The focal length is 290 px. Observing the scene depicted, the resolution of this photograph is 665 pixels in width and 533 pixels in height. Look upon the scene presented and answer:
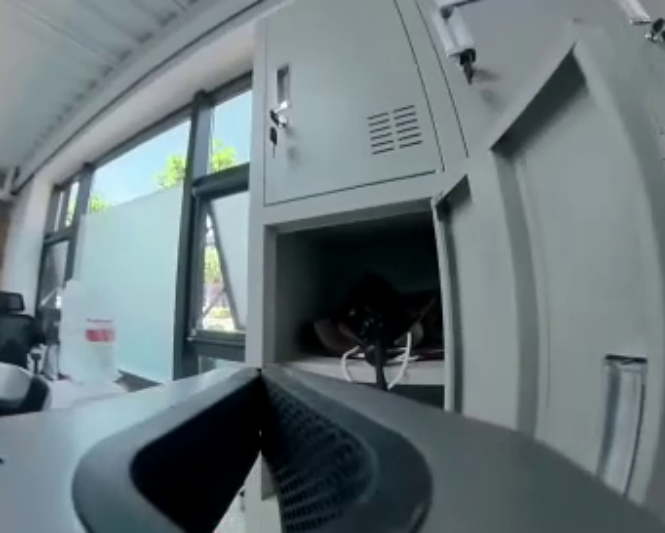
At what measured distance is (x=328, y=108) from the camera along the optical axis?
15.94 inches

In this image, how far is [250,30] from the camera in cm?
115.8

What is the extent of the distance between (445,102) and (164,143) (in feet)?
6.480

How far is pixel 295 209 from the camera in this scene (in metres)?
0.409

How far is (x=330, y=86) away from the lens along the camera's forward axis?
0.406m

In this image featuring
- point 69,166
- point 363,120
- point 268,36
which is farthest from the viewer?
point 69,166

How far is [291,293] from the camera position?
48.9 centimetres

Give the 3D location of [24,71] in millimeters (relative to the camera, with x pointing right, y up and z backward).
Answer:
(-2181, 1373, -1091)

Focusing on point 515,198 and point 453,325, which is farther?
point 453,325

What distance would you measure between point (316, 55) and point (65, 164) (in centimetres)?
301.4

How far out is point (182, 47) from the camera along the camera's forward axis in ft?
4.056

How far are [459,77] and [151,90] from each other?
1884mm

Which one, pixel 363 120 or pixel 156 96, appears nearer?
pixel 363 120

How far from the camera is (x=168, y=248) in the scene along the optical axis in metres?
1.496

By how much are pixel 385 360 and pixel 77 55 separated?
2444 millimetres

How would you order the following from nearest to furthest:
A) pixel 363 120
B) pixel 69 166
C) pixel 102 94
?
pixel 363 120 < pixel 102 94 < pixel 69 166

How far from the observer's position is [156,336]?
1.467 metres

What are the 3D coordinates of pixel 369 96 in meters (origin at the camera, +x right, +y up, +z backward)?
(0.061, 0.237, -0.382)

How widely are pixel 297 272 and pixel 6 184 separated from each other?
13.998ft

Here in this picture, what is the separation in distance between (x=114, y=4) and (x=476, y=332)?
2.121m

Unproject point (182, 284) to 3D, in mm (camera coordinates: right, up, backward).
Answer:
(-734, -105, -1341)

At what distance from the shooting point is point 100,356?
0.990 meters

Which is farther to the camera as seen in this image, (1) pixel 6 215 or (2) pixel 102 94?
(1) pixel 6 215
